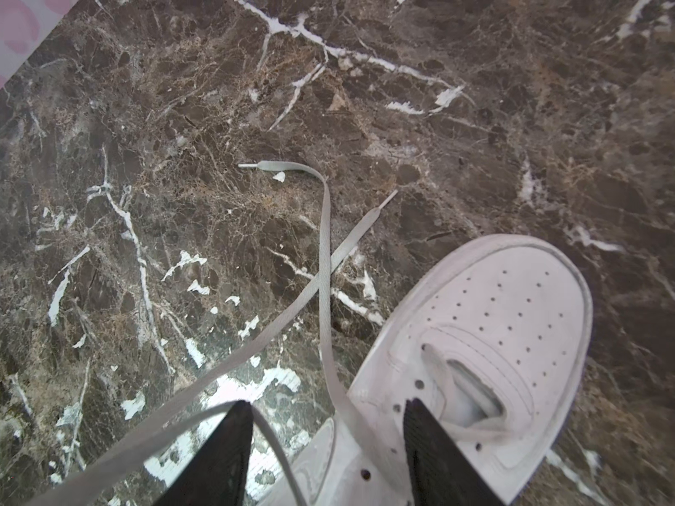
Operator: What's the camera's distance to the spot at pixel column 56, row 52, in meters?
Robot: 0.327 meters
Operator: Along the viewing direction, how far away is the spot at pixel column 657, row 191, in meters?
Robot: 0.181 meters
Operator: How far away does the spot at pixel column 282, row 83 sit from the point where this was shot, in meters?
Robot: 0.252 meters
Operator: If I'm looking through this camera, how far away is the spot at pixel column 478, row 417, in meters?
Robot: 0.118 meters
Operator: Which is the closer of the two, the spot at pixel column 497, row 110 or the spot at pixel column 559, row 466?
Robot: The spot at pixel column 559, row 466
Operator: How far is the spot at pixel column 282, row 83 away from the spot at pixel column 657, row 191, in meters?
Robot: 0.276 meters
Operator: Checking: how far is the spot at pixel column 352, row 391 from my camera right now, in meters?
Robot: 0.137 meters
